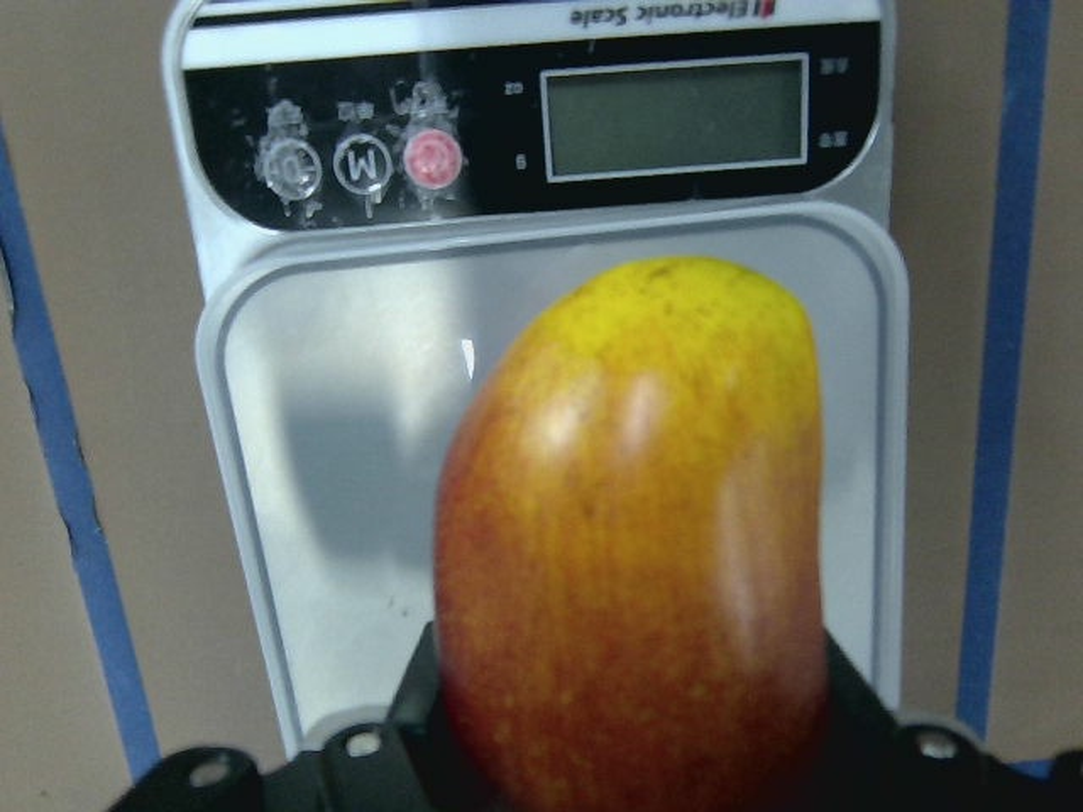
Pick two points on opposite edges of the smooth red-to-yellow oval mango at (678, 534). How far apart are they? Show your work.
True size ~ 6.1 cm
Endpoints: (437, 540), (816, 531)
Size in pixels = sqrt((816 - 437)**2 + (540 - 531)**2) = 379 px
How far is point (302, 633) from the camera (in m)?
0.174
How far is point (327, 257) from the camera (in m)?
0.155
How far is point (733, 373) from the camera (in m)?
0.115
